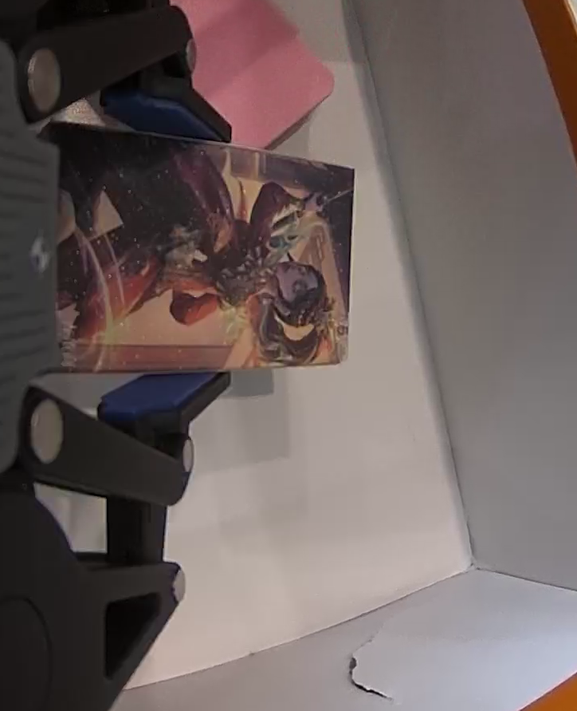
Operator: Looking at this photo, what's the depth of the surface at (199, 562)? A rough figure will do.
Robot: approximately 205 mm
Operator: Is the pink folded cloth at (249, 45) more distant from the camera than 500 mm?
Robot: no
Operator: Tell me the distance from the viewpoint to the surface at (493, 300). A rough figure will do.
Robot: approximately 211 mm
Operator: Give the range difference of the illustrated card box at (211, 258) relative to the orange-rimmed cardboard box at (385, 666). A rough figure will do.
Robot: approximately -39 mm
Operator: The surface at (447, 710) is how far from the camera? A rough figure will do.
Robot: approximately 136 mm
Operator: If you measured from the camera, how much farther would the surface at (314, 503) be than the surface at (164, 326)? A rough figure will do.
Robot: approximately 96 mm
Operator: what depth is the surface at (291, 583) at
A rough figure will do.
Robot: approximately 216 mm
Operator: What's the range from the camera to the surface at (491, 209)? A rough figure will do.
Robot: approximately 200 mm
